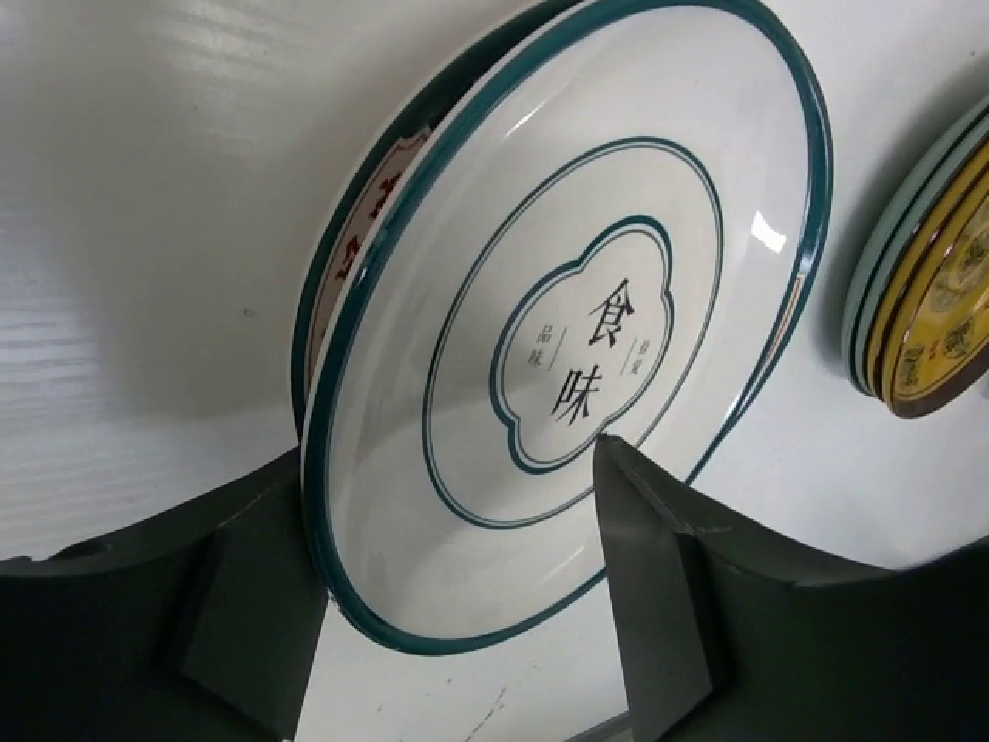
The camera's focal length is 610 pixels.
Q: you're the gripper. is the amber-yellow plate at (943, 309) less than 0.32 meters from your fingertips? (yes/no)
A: yes
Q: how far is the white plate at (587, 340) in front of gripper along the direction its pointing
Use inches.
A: about 1.4 inches
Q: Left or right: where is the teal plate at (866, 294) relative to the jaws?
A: right
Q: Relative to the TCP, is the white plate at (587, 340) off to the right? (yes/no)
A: yes
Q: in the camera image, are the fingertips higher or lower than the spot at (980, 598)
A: higher
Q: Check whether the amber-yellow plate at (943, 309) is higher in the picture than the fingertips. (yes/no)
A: yes
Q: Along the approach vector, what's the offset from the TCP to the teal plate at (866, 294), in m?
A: about 0.096 meters
